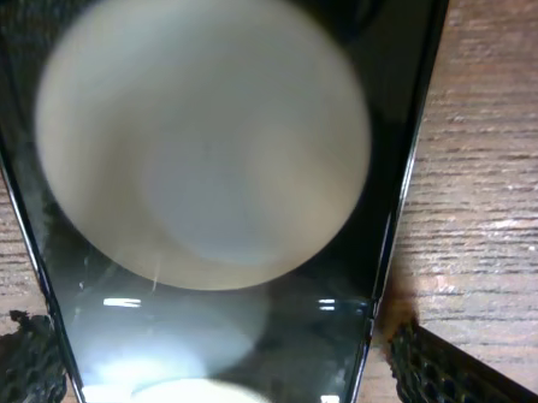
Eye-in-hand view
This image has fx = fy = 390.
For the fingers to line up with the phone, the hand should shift 0.6cm right.
